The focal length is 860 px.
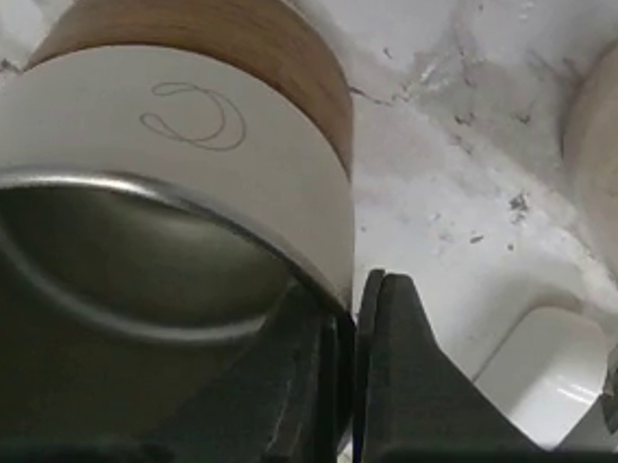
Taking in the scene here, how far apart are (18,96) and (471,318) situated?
0.138m

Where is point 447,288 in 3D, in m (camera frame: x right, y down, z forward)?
(0.037, 0.015, 0.227)

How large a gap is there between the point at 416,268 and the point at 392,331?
116 mm

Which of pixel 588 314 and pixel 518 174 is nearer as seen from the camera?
pixel 518 174

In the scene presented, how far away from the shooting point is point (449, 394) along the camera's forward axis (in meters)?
0.089

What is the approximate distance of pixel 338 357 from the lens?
4.00 inches

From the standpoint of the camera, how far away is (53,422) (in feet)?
0.530

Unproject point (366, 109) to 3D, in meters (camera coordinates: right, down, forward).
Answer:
(0.014, -0.029, 0.200)

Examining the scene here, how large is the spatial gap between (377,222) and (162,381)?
2.81 inches

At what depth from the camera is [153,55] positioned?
143 mm

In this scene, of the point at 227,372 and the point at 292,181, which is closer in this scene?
the point at 227,372

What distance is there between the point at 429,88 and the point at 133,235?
0.242 feet

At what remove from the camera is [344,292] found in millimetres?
126

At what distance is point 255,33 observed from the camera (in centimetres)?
16.2

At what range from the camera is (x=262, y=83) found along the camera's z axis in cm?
14.8

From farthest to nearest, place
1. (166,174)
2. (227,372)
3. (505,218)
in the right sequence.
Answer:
(505,218)
(166,174)
(227,372)

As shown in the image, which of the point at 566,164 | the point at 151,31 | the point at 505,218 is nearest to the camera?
the point at 151,31

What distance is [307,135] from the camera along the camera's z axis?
148 mm

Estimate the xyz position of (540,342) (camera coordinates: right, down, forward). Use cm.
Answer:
(5.9, 2.8, 21.4)

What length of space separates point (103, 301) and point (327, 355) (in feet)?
0.275

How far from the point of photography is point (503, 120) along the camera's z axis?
0.198 m

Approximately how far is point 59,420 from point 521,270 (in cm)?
12.0

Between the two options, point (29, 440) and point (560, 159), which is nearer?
point (29, 440)
